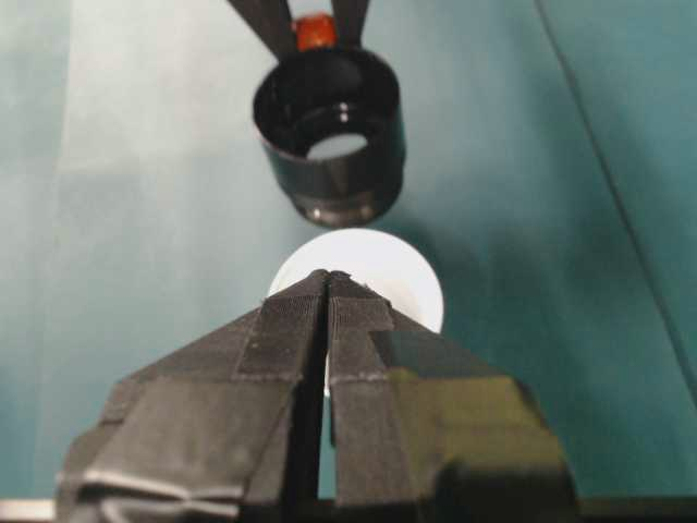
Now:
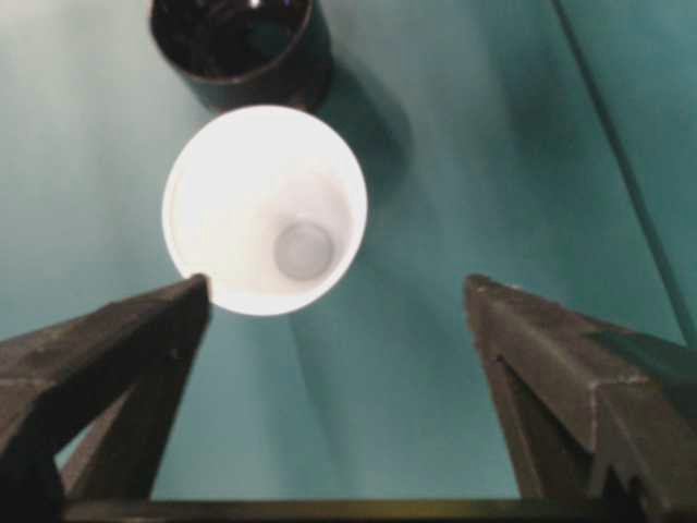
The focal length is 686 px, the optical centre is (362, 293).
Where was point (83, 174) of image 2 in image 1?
[185, 281]
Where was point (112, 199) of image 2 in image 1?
[207, 305]
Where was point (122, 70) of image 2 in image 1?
[235, 202]
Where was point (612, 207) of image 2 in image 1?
[658, 361]
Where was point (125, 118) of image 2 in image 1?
[230, 240]
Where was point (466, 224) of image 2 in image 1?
[523, 362]
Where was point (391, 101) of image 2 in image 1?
[464, 252]
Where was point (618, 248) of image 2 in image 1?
[663, 398]
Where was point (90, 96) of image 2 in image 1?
[204, 220]
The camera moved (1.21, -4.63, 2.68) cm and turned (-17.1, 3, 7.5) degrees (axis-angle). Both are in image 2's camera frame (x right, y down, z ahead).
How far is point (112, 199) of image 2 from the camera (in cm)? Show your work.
Match in image 1: (207, 305)
Lens distortion: small
Without the rotation = (207, 305) rotated by (17.1, -3, -7.5) degrees = (151, 118)
Parallax in y = 118 - 199 = -81 px
Pixels from centre = 118 - 293 = -175 px
Depth = (focal length · move down - pixels from centre · move ahead) / parallax = (686 · (-4.63) - (-175) · 2.68) / (-81) = (-3176.18 - (-469)) / (-81) = -2707.18 / (-81) = 33.4 cm
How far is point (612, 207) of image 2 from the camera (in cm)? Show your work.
Match in image 1: (658, 361)
Lens distortion: small
Without the rotation = (658, 361) rotated by (17.1, -3, -7.5) degrees = (615, 118)
Parallax in y = 118 - 207 = -89 px
Pixels from centre = 118 - 293 = -175 px
Depth = (focal length · move down - pixels from centre · move ahead) / parallax = (686 · (-4.63) - (-175) · 2.68) / (-89) = (-3176.18 - (-469)) / (-89) = -2707.18 / (-89) = 30.4 cm
